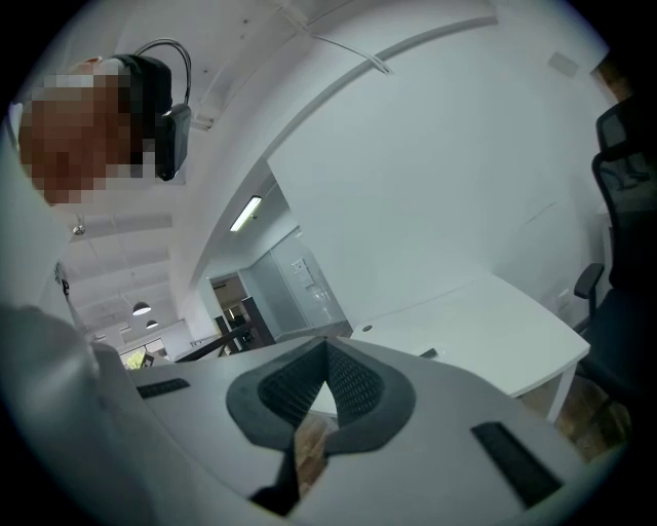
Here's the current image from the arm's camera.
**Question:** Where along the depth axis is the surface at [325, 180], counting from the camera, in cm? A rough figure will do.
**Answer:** Roughly 91 cm.

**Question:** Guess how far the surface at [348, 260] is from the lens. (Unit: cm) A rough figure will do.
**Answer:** Approximately 94 cm.

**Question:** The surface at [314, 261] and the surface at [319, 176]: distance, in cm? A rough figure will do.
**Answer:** The distance is about 289 cm.

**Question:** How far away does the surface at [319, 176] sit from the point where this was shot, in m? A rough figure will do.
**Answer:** 0.92 m, roughly.

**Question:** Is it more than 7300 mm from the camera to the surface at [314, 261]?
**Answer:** no

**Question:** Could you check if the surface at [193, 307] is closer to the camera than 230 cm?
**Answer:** no

